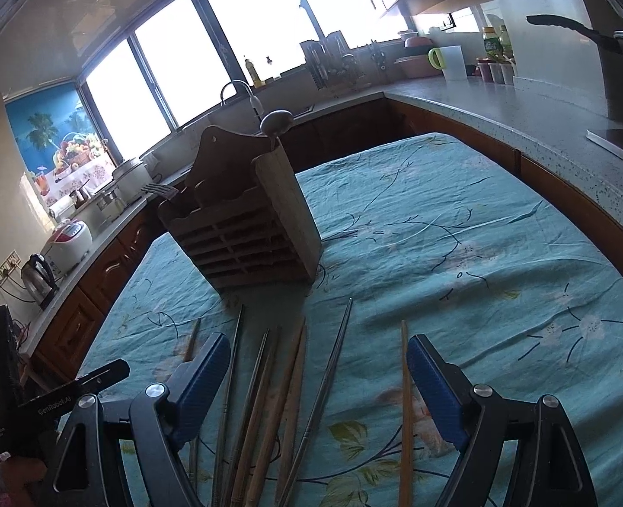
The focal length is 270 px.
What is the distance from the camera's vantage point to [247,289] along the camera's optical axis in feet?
1.033

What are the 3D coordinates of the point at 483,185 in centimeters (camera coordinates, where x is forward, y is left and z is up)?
(29.4, -22.8, 9.4)

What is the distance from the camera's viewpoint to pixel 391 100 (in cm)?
96.3

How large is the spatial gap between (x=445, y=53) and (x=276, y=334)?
1214mm

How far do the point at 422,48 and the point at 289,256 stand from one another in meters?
1.588

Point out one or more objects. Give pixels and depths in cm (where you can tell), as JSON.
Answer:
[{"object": "fork", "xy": [160, 190], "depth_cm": 27.3}, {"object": "kettle", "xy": [39, 275]}, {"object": "spoon", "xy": [276, 121], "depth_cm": 24.9}]

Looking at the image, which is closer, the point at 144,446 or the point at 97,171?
the point at 144,446

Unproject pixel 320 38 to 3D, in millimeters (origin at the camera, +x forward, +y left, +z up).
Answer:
(1401, -51, 1487)

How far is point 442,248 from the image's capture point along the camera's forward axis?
24.0 centimetres

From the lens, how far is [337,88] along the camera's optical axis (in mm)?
1353

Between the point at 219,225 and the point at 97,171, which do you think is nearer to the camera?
the point at 219,225

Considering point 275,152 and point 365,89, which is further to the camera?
point 365,89

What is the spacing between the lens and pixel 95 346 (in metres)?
0.365

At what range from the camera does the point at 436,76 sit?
1098 millimetres

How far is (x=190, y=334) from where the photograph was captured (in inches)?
11.45

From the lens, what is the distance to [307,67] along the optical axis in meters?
1.276

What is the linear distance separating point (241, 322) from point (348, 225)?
0.177 metres

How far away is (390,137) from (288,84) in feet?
2.625
